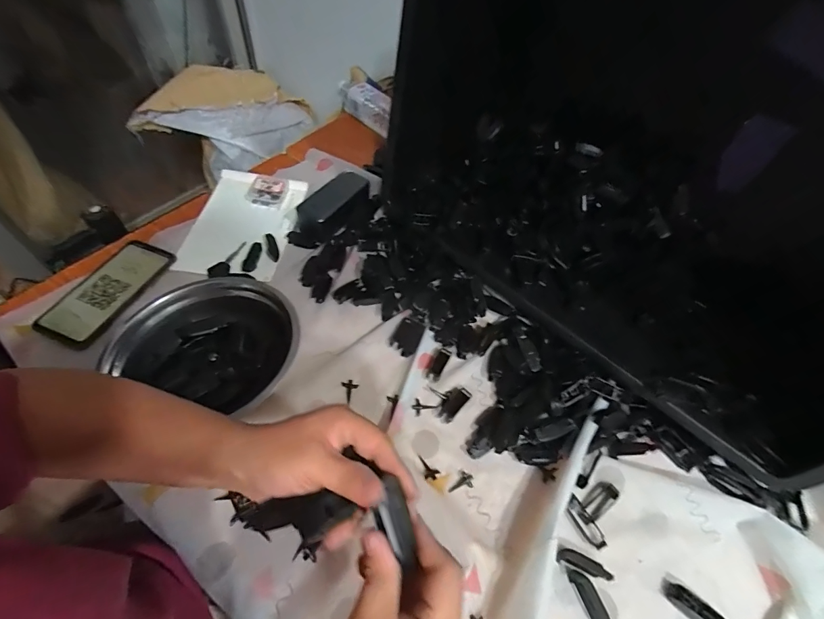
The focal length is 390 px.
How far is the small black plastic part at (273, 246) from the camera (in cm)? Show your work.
Edge pixels: (269, 233), (275, 262)
True span: about 4.6 cm
Span in the image = sqrt((275 - 269)^2 + (262 - 233)^2) = 30 px
Depth = focal length * true span / span in the image = 390 * 4.6 / 30 = 59.8 cm
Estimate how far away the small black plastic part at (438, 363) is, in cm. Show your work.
Edge pixels: (445, 349), (429, 378)
True span: about 4.5 cm
Span in the image = sqrt((445 - 429)^2 + (378 - 349)^2) = 33 px
Depth = focal length * true span / span in the image = 390 * 4.5 / 33 = 53.2 cm
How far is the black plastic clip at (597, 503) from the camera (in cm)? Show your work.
Edge pixels: (586, 511), (613, 484)
True span: about 4.3 cm
Span in the image = sqrt((613 - 586)^2 + (511 - 484)^2) = 38 px
Depth = focal length * true span / span in the image = 390 * 4.3 / 38 = 44.1 cm
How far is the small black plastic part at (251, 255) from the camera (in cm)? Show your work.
Edge pixels: (257, 241), (246, 272)
True span: about 4.9 cm
Span in the image = sqrt((257 - 246)^2 + (272 - 241)^2) = 33 px
Depth = focal length * true span / span in the image = 390 * 4.9 / 33 = 57.9 cm
